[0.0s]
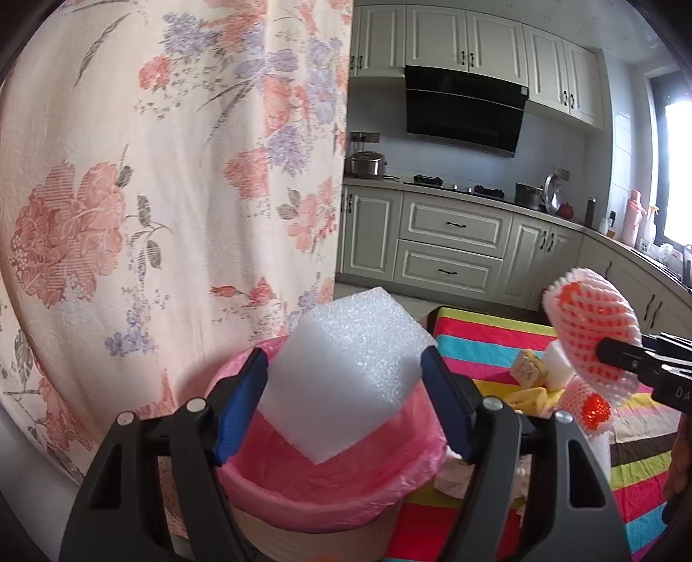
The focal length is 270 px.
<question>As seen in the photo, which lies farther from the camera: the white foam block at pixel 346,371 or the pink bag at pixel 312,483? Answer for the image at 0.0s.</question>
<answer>the pink bag</answer>
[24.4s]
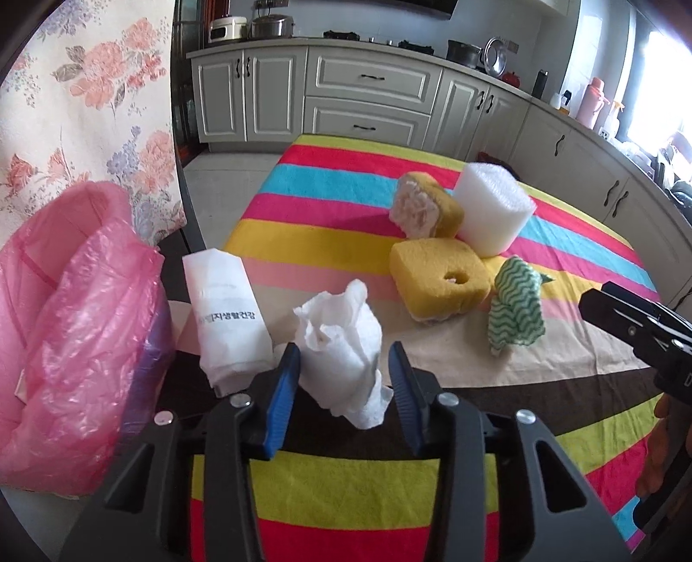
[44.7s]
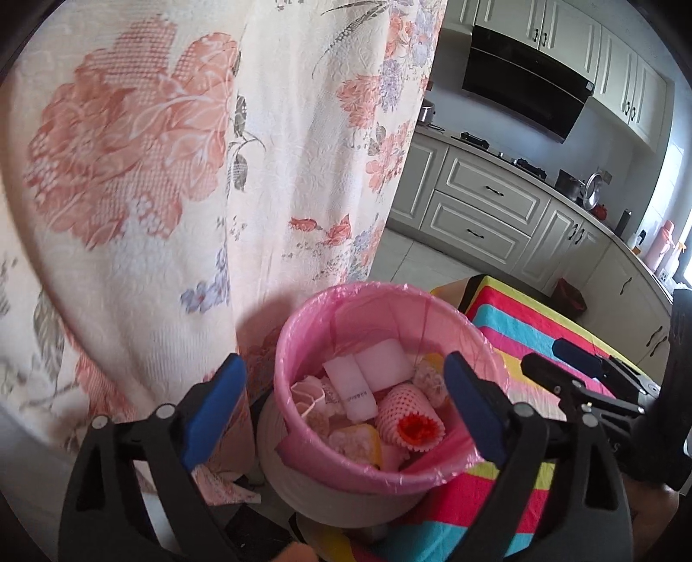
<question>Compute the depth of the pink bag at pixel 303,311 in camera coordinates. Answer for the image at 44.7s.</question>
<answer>about 27.4 cm</answer>
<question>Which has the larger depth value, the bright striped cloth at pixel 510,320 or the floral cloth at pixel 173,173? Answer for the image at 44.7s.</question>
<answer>the bright striped cloth</answer>
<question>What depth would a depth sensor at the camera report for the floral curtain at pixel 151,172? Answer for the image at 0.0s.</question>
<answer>about 18.4 cm</answer>
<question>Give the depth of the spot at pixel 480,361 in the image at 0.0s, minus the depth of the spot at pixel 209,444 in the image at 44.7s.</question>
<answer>33.7 cm</answer>
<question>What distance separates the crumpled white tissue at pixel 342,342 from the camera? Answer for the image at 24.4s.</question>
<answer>about 11.3 cm</answer>
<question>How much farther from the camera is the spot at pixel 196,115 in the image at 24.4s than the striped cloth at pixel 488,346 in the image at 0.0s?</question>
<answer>88.6 cm</answer>
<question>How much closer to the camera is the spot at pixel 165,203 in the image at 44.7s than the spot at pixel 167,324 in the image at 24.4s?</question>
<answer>5.6 cm</answer>
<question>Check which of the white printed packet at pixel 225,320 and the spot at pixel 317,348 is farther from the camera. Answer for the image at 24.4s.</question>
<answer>the white printed packet at pixel 225,320</answer>
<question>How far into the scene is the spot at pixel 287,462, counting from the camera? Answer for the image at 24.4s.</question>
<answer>about 11.6 cm</answer>
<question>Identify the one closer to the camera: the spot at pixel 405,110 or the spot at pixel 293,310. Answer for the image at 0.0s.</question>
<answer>the spot at pixel 293,310</answer>
